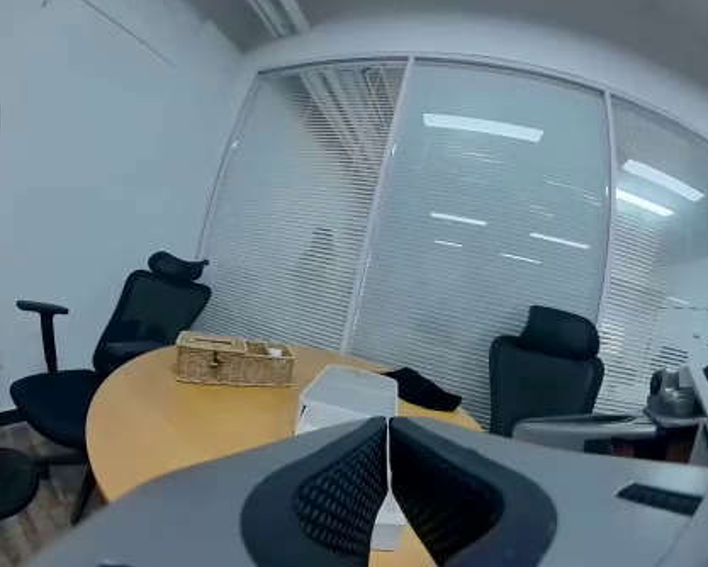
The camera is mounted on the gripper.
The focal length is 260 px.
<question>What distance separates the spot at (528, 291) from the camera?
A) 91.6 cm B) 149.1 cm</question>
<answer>A) 91.6 cm</answer>
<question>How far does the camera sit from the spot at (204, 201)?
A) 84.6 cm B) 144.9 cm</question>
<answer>B) 144.9 cm</answer>
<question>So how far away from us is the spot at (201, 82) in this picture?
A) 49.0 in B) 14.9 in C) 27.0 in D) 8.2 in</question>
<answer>A) 49.0 in</answer>
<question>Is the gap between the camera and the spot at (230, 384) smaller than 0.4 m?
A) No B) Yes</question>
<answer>A) No</answer>
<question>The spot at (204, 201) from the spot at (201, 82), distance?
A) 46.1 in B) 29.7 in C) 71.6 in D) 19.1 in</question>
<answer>B) 29.7 in</answer>
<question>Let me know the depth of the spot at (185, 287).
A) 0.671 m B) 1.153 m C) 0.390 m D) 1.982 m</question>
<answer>B) 1.153 m</answer>
